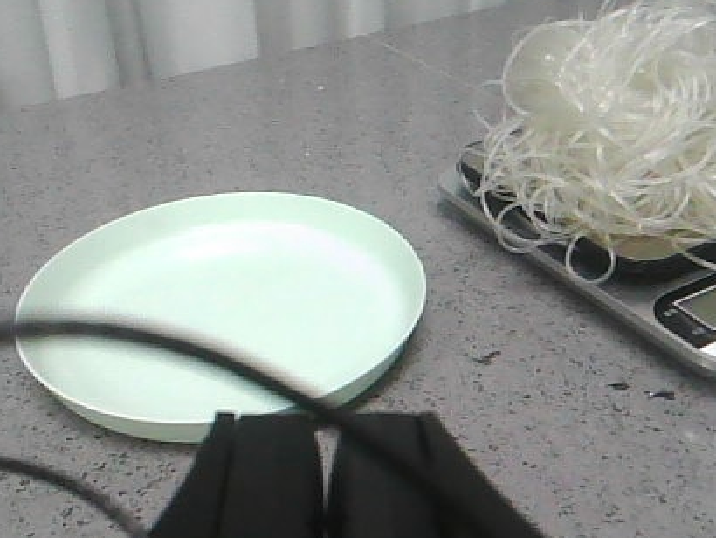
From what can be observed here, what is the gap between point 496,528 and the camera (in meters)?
0.087

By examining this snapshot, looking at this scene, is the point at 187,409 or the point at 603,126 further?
the point at 603,126

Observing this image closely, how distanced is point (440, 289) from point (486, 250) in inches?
1.70

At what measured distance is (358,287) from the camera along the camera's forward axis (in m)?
0.415

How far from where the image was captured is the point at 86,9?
649 millimetres

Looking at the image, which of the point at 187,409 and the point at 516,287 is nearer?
the point at 187,409

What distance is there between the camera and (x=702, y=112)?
36.8cm

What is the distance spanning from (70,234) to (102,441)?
7.07 inches

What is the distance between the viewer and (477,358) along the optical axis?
369 millimetres

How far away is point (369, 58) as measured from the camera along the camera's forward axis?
28.89 inches

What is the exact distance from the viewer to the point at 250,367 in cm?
15.6

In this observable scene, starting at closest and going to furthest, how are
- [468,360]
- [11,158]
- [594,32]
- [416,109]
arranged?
[468,360] < [594,32] < [11,158] < [416,109]

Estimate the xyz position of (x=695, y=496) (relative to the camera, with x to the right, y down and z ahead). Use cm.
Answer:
(11.6, 7.9, 30.1)

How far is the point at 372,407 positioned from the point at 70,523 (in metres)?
0.121

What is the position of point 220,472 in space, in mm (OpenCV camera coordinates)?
(-16, 23, 98)

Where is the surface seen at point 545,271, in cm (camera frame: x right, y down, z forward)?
(9.3, 0.1, 42.7)

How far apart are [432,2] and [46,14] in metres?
0.363

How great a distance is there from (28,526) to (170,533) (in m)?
0.241

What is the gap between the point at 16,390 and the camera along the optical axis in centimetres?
36.0

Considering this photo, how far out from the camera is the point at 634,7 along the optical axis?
41.0 cm

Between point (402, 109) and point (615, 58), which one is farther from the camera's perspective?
point (402, 109)

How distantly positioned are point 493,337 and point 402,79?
0.355m

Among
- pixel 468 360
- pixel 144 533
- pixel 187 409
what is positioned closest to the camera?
pixel 144 533
